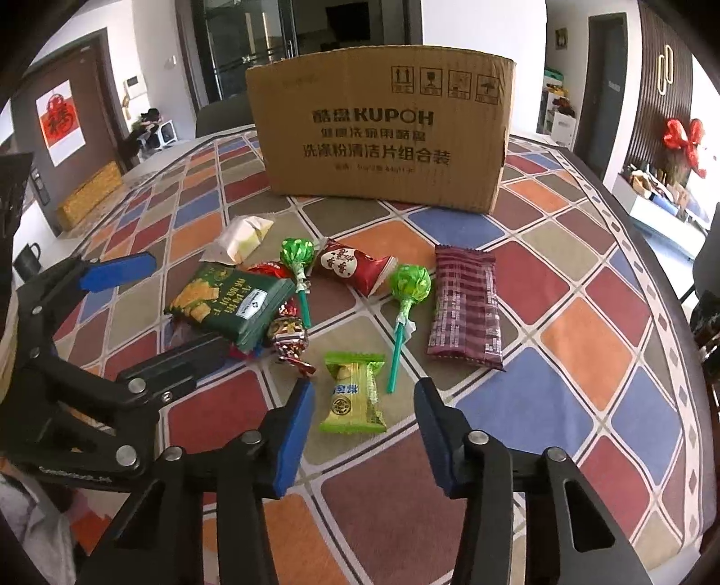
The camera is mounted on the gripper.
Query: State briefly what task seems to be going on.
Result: Picking up wrapped sweets and snacks
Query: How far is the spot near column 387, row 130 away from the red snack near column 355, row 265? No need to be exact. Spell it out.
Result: Twelve centimetres.
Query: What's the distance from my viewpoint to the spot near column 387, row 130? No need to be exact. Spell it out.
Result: Nineteen centimetres.
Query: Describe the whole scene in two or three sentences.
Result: Black robotic grippers reach over a table with a colourful diamond-tile pattern, where wrapped sweets, snacks and two lollipops lie. A brown cardboard box with printed text stands behind them. The background shows a room with doors, white walls and a red decoration.
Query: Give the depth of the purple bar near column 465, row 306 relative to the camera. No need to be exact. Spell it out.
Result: Sixteen centimetres.
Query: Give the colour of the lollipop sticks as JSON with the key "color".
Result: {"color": "green"}
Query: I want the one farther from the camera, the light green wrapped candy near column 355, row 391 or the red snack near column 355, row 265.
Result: The red snack.
